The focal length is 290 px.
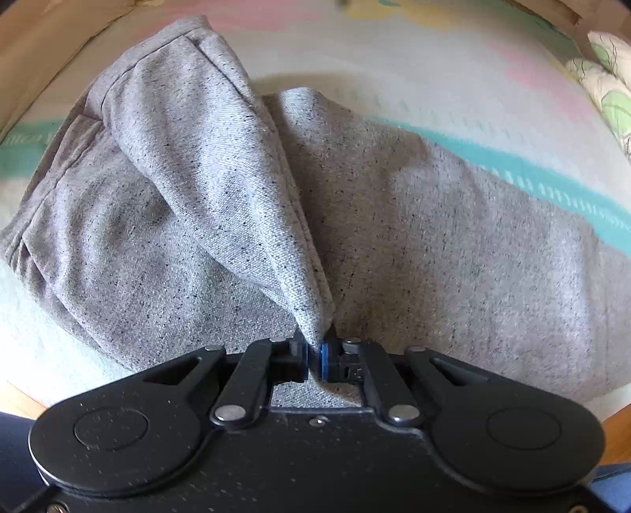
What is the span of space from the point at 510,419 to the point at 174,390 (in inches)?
3.48

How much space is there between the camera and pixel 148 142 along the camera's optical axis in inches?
6.41

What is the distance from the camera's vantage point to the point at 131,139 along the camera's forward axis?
6.53 inches

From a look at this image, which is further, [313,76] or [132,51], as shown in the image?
[313,76]

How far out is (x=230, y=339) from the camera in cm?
16.3

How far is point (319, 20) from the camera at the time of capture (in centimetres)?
33.9

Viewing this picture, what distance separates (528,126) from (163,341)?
481 millimetres

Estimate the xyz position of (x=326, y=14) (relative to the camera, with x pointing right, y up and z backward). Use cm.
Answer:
(0.9, 40.7, -35.2)

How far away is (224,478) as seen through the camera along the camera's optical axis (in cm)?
4.5

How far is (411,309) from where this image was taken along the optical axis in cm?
19.0

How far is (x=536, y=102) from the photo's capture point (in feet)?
1.142

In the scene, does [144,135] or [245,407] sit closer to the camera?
[245,407]

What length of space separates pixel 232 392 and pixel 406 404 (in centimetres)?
4.5

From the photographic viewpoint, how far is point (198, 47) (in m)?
0.175

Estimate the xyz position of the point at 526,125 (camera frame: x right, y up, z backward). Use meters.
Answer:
(0.292, 0.198, -0.310)

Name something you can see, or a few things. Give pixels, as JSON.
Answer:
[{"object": "padded headboard", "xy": [47, 51]}]

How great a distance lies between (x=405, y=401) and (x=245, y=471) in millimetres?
42

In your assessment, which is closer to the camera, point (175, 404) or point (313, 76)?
point (175, 404)
